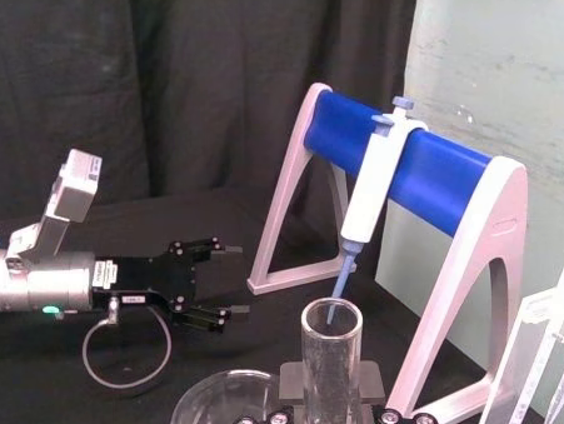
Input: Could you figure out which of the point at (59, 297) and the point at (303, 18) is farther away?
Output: The point at (303, 18) is deeper.
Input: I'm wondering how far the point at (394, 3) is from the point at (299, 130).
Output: ~41.6 cm
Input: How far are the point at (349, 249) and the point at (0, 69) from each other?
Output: The distance is about 58.7 cm.
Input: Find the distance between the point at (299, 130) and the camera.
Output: 59.2 cm.
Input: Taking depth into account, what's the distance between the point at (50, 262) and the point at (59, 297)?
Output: I'd say 3.3 cm.
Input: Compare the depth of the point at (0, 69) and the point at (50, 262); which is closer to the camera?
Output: Looks like the point at (50, 262).
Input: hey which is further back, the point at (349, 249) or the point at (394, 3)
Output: the point at (394, 3)
